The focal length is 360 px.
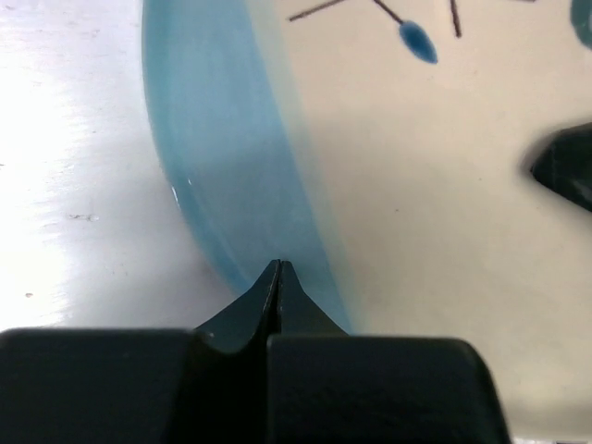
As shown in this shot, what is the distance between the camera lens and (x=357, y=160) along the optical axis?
15.3 centimetres

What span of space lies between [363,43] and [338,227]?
0.257 feet

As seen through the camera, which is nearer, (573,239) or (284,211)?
(284,211)

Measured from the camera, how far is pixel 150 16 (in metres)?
0.143

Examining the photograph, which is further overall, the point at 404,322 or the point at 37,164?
the point at 404,322

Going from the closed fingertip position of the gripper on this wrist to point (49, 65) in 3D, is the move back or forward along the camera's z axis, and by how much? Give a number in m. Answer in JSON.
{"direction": "back", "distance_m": 0.019}

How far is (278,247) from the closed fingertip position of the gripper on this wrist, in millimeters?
10

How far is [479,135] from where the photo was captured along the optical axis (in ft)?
0.523

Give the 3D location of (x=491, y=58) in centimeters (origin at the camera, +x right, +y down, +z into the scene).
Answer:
(8.6, -7.3, 15.7)

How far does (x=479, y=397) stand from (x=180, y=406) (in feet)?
0.088

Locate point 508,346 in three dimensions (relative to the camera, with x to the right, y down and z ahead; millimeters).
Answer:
(105, 60, 175)

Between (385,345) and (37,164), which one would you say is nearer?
(385,345)

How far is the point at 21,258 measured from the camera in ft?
0.434

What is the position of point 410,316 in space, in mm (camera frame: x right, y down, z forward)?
(53, 42, 166)

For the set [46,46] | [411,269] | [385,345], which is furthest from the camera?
[411,269]

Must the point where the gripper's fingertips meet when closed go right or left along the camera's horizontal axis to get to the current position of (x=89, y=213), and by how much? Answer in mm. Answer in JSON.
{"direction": "left", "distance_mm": 75}

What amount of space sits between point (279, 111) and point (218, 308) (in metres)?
0.093

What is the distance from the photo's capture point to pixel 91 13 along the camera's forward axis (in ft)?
0.443

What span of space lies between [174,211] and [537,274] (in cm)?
17.2

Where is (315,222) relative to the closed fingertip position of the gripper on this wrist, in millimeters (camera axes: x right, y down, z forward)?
(15, -18, 6)

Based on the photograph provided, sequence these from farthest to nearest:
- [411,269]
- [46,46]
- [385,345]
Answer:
[411,269] → [46,46] → [385,345]

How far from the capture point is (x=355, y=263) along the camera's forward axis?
0.522ft

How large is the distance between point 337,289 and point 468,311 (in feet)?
0.212

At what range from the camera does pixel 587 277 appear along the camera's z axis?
0.178m

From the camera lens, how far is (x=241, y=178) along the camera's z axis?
5.96 inches

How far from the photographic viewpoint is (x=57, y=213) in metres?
0.136

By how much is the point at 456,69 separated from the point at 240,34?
0.306 feet
